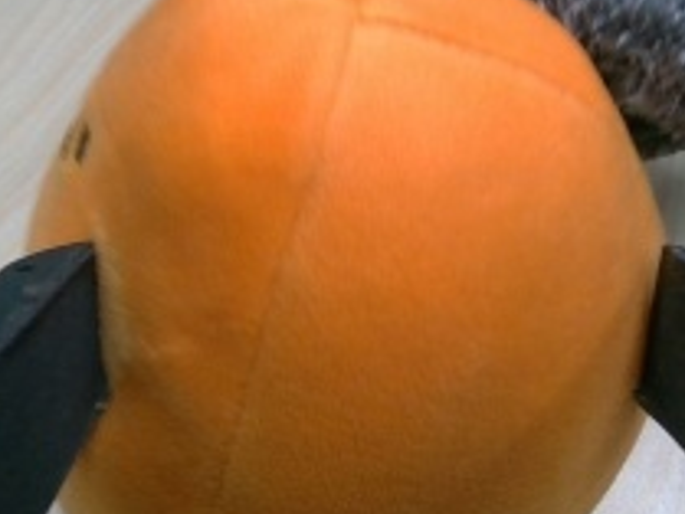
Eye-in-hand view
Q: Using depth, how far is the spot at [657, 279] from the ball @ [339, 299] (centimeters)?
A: 4.6 cm
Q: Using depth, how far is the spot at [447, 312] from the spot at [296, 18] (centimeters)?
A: 3.5 cm
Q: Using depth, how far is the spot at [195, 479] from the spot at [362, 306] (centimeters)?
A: 2.9 cm
